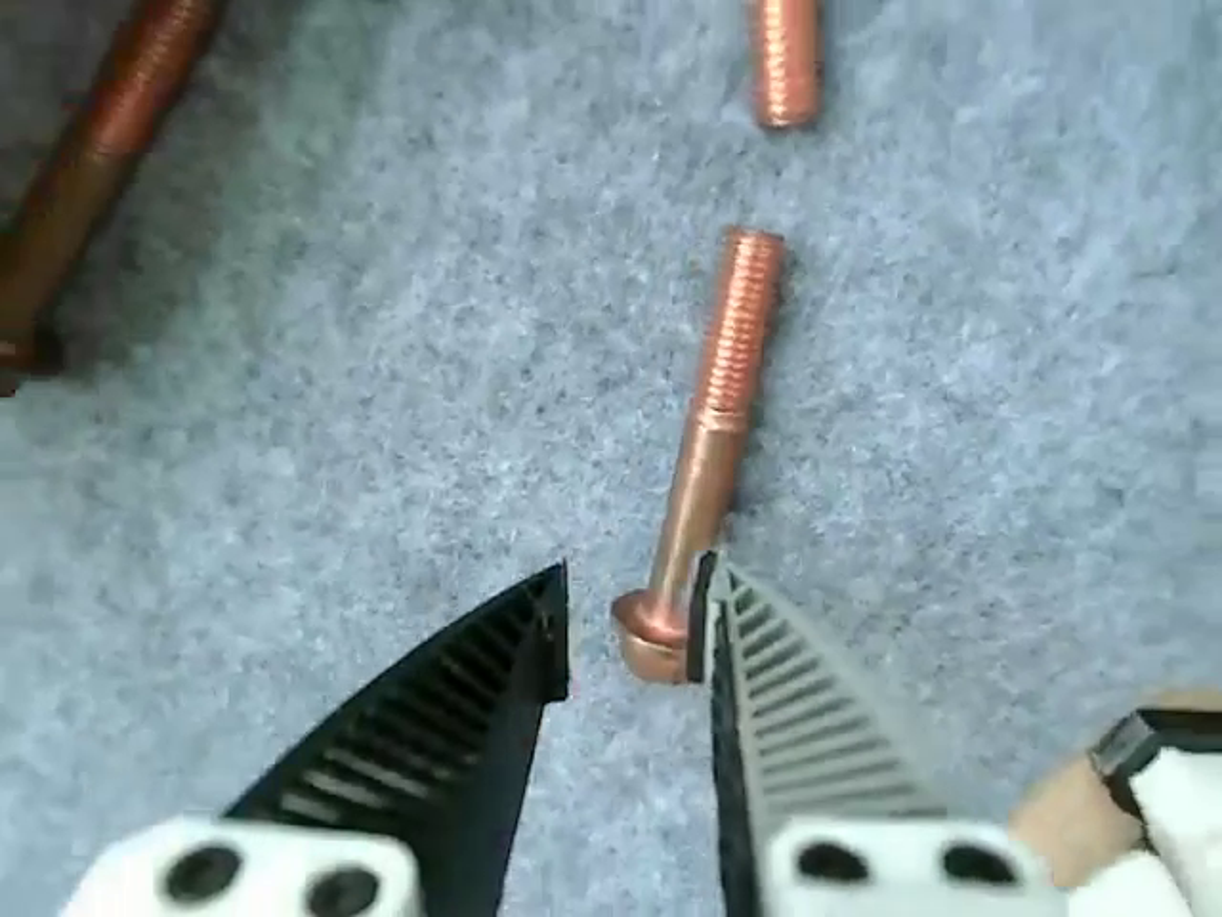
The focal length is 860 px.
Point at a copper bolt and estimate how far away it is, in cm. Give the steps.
Location: (703, 449)
Edge pixels: (640, 678), (757, 232)
Span in pixels = √((757 − 640)² + (678 − 232)²) = 461 px
Real span ≈ 7.7 cm
Distance = focal length × real span ÷ span in pixels = 860 × 7.7 ÷ 461 = 14.4 cm
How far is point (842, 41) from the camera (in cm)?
11.9
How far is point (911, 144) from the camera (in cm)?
12.4
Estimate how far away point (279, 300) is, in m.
0.136
